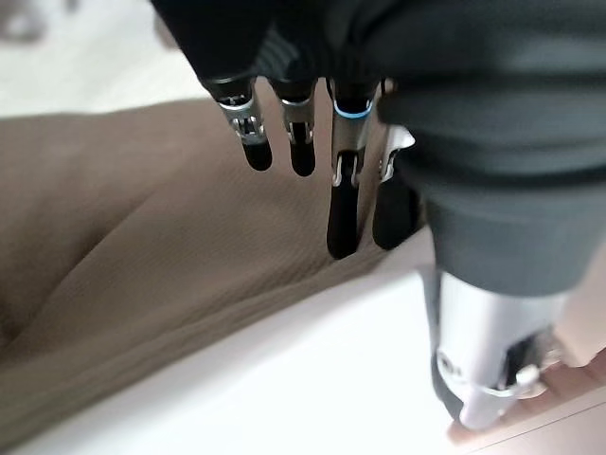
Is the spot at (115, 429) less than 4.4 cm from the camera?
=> nope
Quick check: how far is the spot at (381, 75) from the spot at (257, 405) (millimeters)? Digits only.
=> 100
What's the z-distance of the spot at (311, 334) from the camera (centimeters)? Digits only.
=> 9.9
